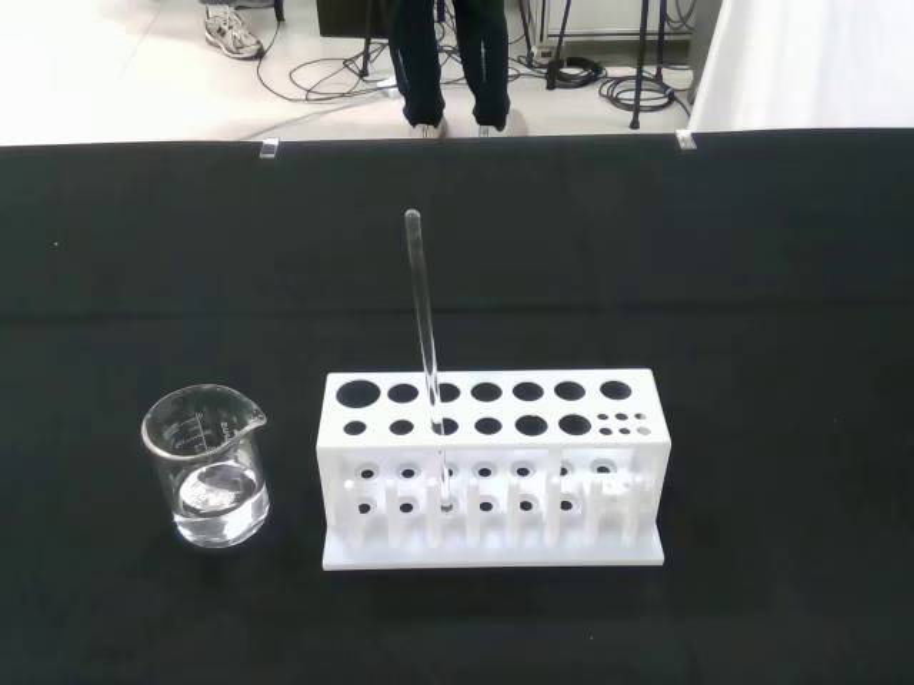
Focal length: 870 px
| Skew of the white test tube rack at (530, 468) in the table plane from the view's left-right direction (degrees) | 1 |
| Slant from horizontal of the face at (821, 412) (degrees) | 0 |
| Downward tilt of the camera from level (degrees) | 40 |
